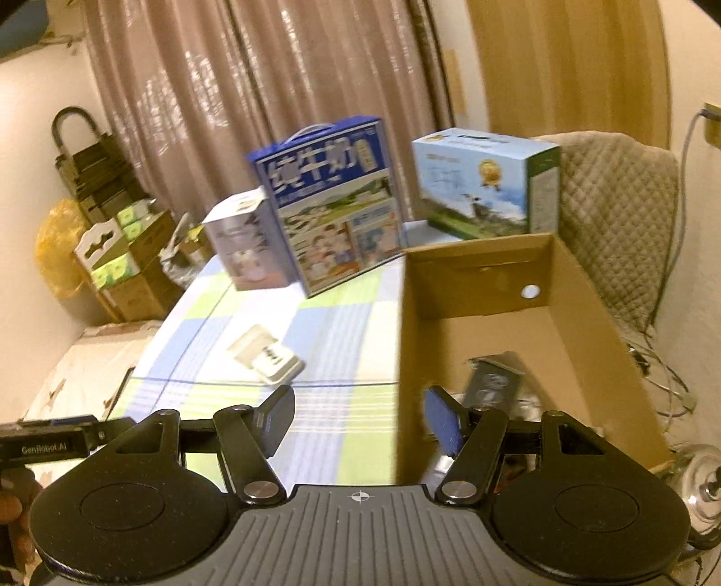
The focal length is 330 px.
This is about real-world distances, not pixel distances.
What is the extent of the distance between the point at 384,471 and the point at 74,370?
1621 mm

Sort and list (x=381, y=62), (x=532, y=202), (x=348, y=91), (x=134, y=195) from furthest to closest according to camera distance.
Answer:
(x=134, y=195)
(x=348, y=91)
(x=381, y=62)
(x=532, y=202)

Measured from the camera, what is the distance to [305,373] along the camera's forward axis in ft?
1.63

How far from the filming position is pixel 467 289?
46.4 cm

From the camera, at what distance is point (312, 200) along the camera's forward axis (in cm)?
53.8

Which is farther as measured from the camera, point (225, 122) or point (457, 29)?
point (225, 122)

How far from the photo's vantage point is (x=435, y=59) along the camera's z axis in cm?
109.4

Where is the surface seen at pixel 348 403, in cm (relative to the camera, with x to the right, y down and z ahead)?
(-1.5, 12.1, 43.8)

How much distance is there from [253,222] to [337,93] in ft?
3.67

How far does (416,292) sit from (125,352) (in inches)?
50.30

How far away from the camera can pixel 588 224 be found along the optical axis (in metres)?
0.61

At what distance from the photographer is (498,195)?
0.51 meters

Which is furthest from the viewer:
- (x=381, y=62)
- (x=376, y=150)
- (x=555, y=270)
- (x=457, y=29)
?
(x=381, y=62)

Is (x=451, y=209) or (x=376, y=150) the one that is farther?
(x=451, y=209)

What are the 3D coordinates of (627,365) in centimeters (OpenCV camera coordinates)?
(23.6, 4.7, 22.5)

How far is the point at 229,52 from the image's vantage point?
1131 mm

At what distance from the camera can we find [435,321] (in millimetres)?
506

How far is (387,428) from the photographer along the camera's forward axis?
1.289 ft

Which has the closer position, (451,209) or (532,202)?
(532,202)

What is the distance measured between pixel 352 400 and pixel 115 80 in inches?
86.06

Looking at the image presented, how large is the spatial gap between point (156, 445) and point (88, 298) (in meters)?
1.87

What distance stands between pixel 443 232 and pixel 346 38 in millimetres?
1116

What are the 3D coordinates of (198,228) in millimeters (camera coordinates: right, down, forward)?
(-656, -340, 1234)
